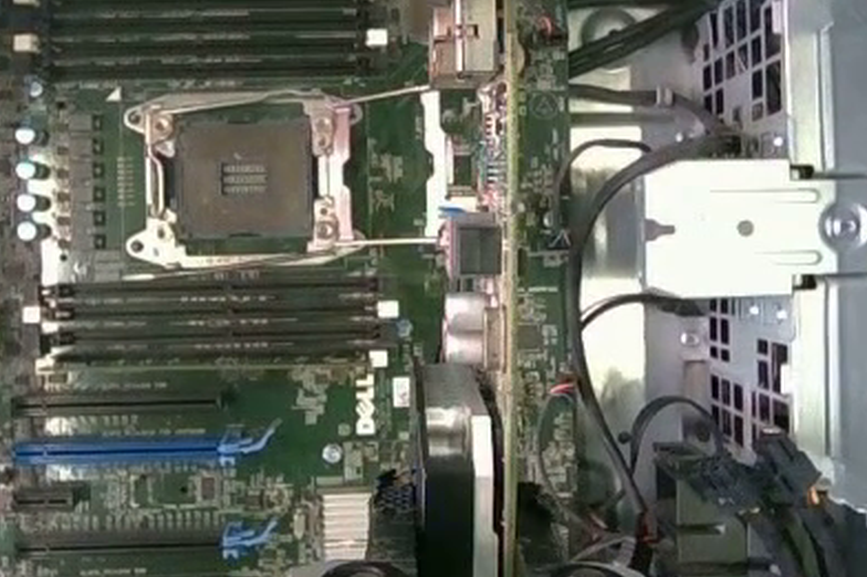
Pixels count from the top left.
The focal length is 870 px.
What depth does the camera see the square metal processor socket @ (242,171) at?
37.9 cm.

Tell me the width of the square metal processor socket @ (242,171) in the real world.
That'd be about 5.9 cm.

